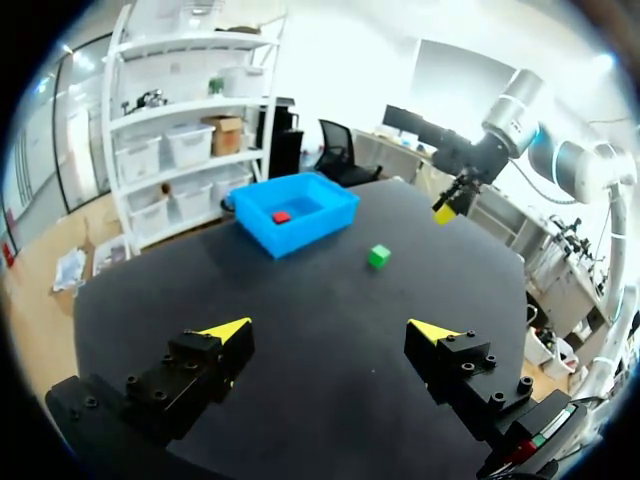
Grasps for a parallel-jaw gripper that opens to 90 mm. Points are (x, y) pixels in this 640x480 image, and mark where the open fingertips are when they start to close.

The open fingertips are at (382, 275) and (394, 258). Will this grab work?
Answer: No

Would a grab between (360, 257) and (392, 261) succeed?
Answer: Yes

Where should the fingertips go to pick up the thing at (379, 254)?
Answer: [[367, 252], [388, 267]]

